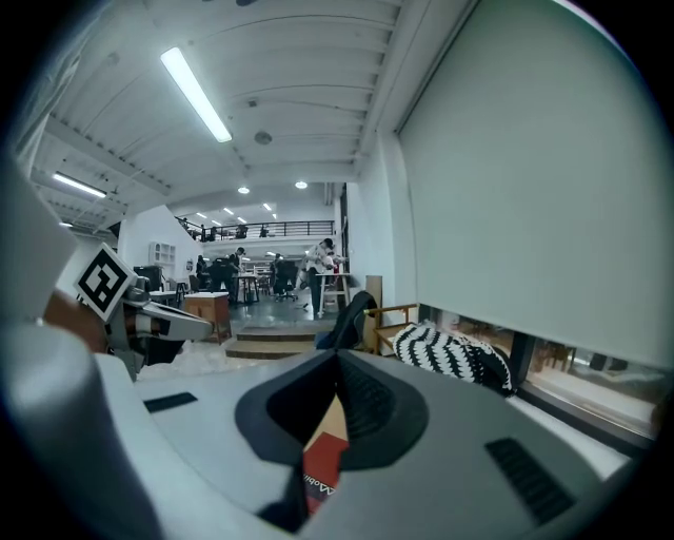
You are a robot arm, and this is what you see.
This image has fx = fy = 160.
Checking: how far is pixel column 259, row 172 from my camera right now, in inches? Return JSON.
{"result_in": 90.6}

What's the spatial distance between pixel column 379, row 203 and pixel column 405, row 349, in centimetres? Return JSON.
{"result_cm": 152.2}

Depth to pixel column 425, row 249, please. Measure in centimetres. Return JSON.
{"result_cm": 119.1}

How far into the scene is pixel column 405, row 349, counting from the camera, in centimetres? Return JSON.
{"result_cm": 54.9}

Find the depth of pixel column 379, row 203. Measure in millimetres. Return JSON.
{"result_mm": 1632}

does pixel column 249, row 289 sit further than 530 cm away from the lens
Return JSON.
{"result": false}

